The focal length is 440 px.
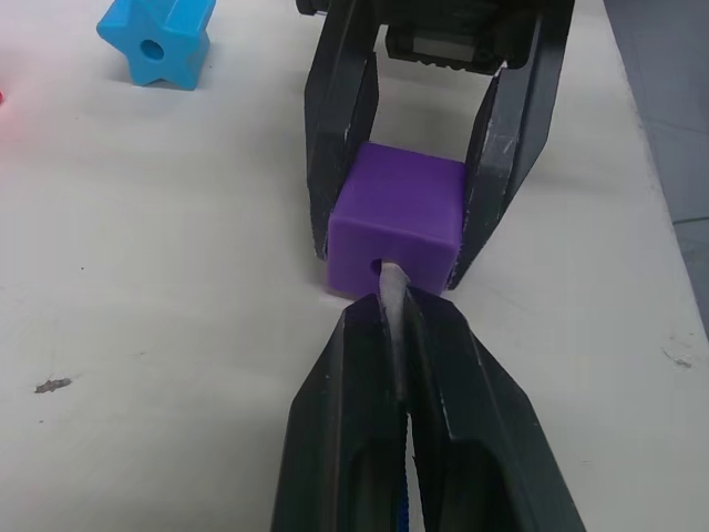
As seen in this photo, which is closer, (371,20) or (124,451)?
(124,451)

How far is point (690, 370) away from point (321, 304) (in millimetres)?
99

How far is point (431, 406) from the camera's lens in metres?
0.06

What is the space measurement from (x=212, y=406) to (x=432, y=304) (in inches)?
2.16

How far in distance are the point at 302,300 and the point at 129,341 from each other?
43 millimetres

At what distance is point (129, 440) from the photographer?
0.09 metres

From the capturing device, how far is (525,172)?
0.10 meters

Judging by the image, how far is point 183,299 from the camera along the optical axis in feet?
0.37

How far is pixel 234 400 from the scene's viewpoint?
99mm

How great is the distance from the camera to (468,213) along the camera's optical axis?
0.327 ft

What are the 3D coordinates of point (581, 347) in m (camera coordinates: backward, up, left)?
(-0.115, -0.022, -0.060)

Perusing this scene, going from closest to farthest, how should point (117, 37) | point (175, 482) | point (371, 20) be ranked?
1. point (175, 482)
2. point (371, 20)
3. point (117, 37)

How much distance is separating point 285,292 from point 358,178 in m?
0.04

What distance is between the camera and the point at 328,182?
10.2cm

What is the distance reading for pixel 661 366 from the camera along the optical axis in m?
0.11

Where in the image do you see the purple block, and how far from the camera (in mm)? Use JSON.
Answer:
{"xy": [398, 218], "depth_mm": 96}

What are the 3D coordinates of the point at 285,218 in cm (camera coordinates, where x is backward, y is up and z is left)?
(-12.9, 1.4, 2.1)

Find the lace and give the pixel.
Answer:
(391, 306)

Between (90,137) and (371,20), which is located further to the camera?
(90,137)
